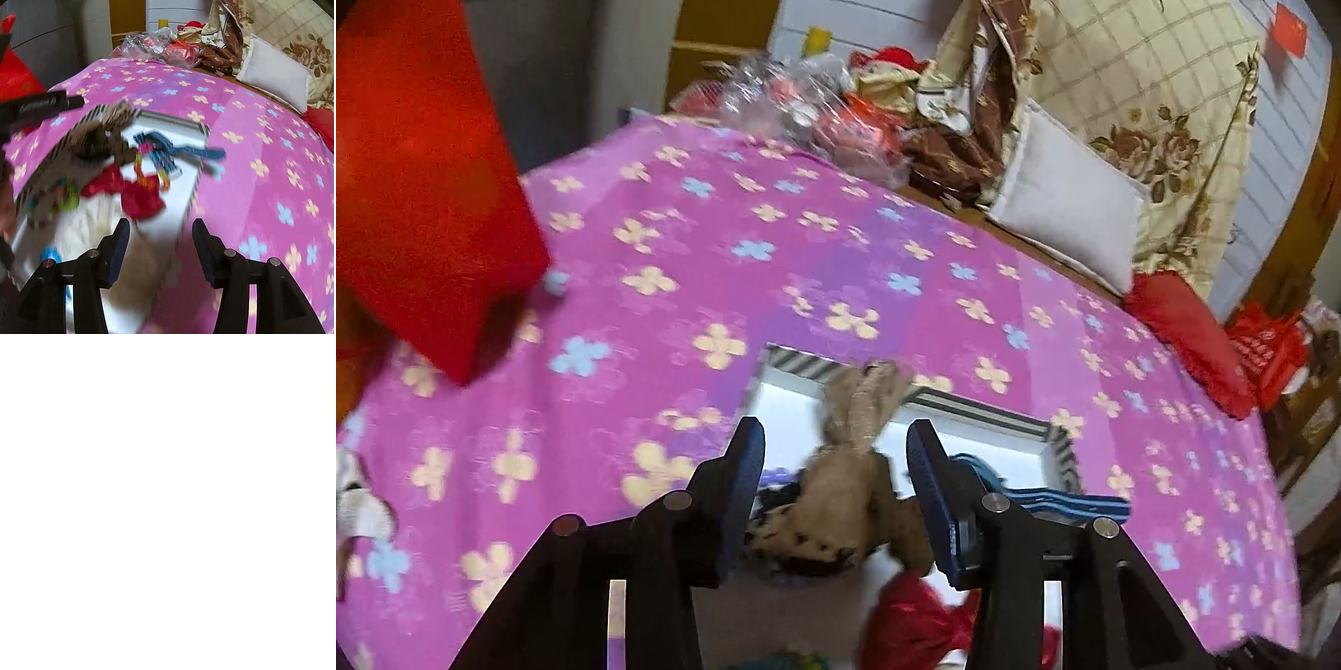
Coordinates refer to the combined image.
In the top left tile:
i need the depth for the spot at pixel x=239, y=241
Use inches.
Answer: The camera is 6.7 in from the spot at pixel x=239, y=241.
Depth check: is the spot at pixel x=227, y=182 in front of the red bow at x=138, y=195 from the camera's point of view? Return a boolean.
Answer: False
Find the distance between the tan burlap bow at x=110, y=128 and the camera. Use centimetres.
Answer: It's 23.8 cm away.
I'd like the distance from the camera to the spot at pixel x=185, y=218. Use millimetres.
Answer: Close to 187 mm.
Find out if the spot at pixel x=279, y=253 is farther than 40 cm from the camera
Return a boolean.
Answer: False
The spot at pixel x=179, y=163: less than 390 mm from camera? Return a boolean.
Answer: True
